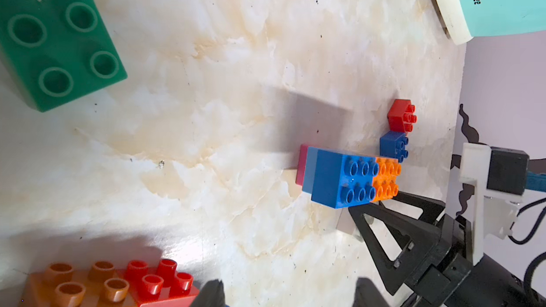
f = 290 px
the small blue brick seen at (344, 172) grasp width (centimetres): 3.1
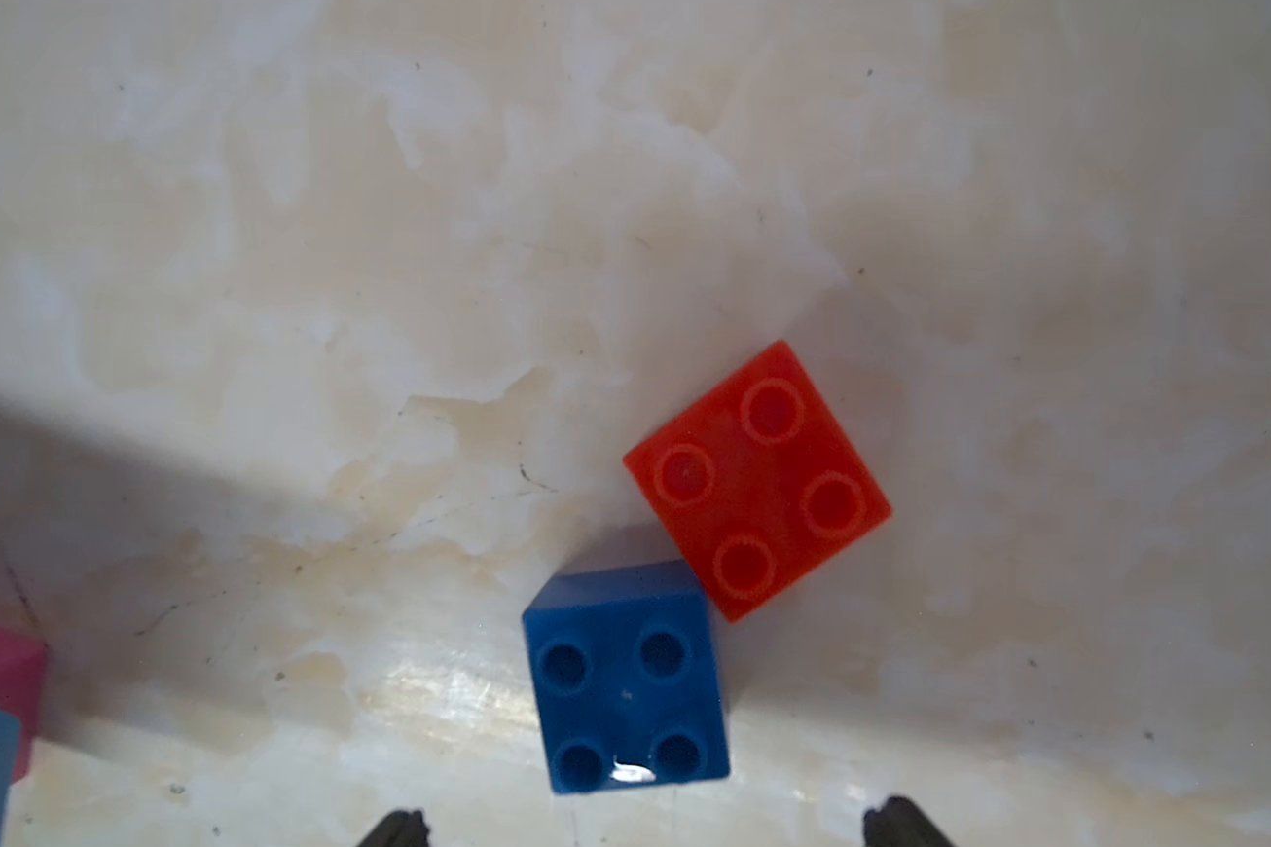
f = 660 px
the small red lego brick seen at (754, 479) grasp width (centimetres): 3.2
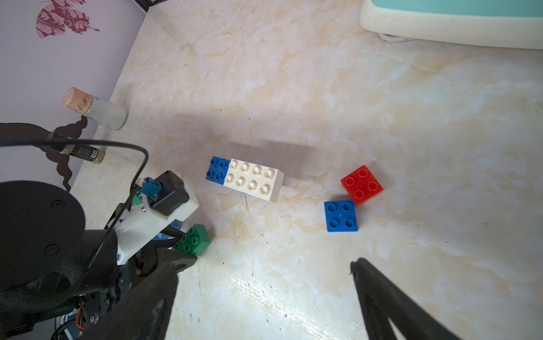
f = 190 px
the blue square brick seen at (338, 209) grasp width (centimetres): 3.2
